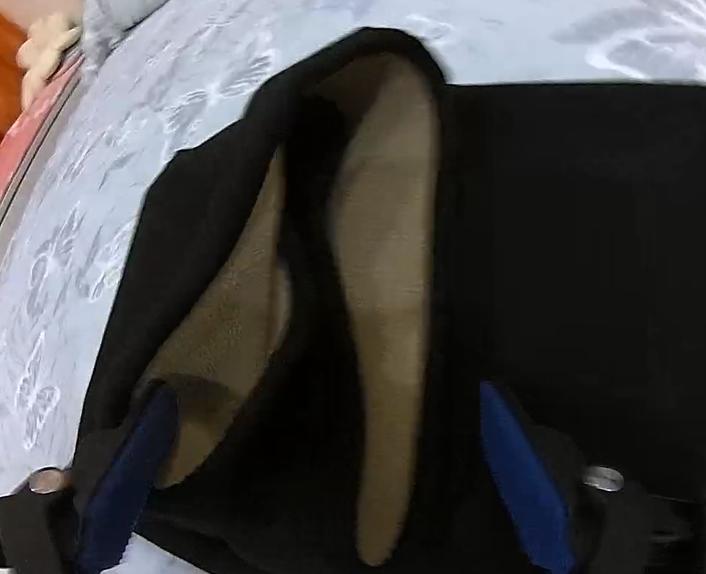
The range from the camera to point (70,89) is 58.8 inches.
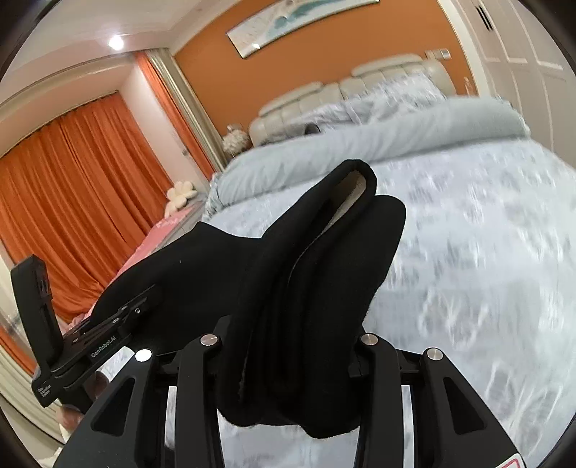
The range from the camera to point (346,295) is 3.2 inches.
